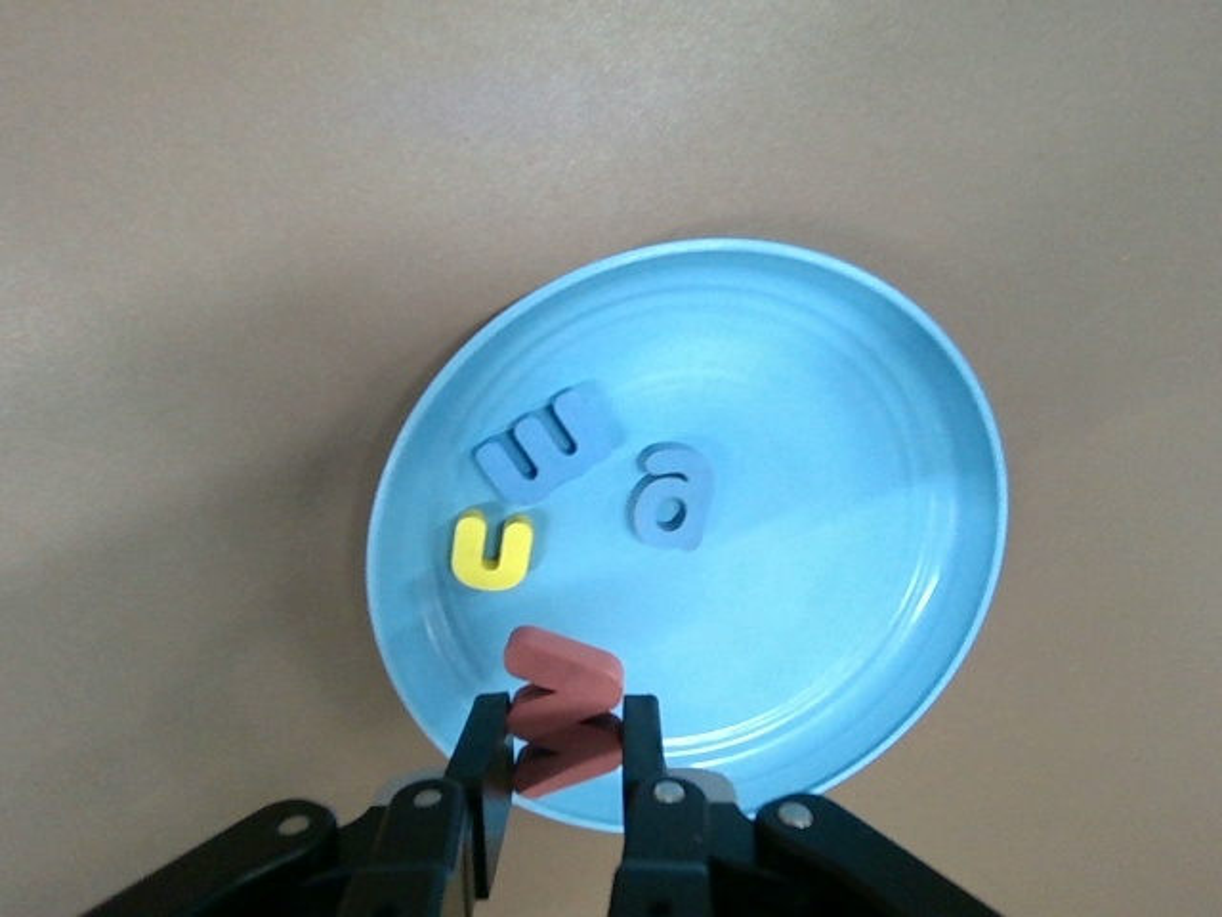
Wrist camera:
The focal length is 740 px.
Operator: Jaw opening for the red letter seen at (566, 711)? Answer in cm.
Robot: 2.1 centimeters.
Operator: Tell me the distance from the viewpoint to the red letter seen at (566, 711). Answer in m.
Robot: 0.148 meters.
